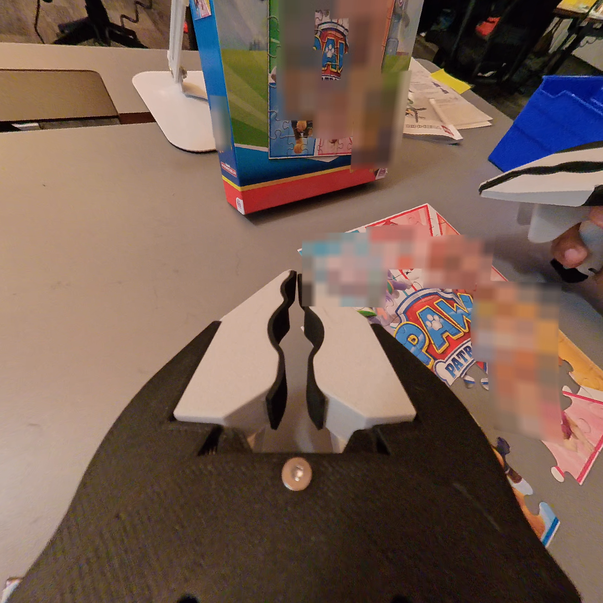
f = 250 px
Looking through the camera, pixel [453, 515] is about 4.5 centimeters away.
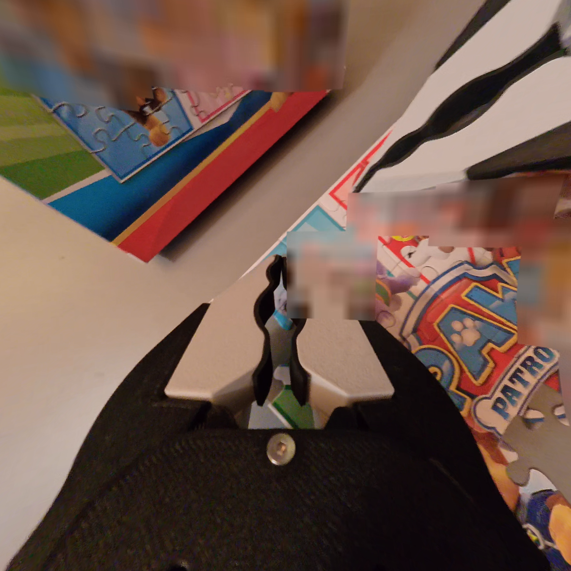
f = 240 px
Looking through the camera, pixel [557, 567] is about 11.5 centimeters away.
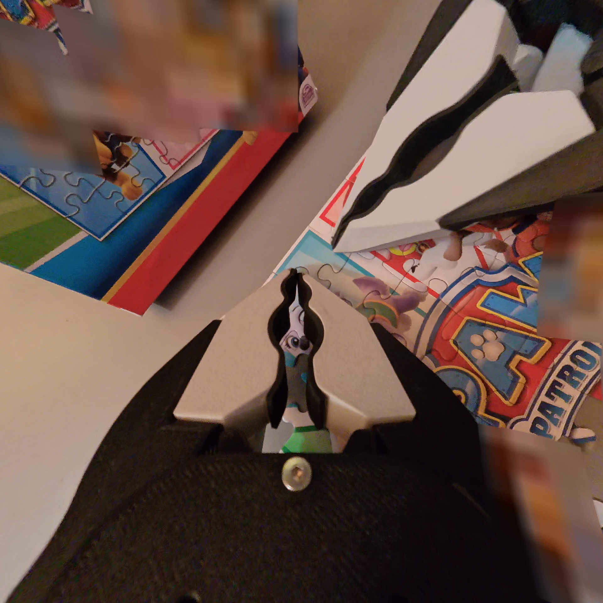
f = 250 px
Looking through the camera, pixel [164, 405] is about 6.7 centimeters away.
